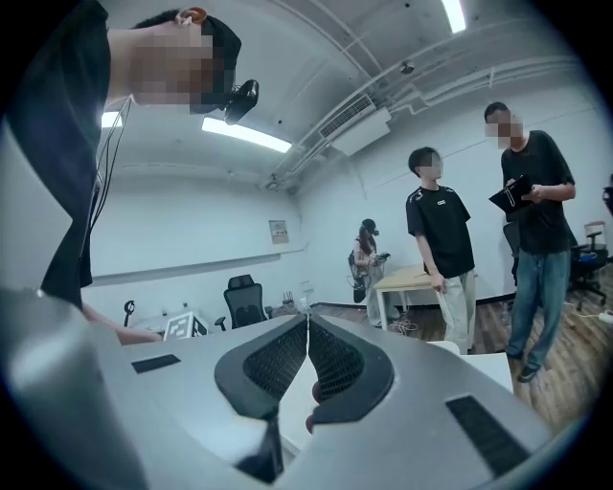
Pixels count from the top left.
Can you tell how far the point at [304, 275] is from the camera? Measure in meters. ~3.545 m
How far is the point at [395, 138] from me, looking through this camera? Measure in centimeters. ~186.8 cm
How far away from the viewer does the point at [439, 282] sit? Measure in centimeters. ~71.6 cm
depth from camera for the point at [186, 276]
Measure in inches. ~78.5 in
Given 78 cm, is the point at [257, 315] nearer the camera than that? Nope
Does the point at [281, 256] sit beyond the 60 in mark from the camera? Yep
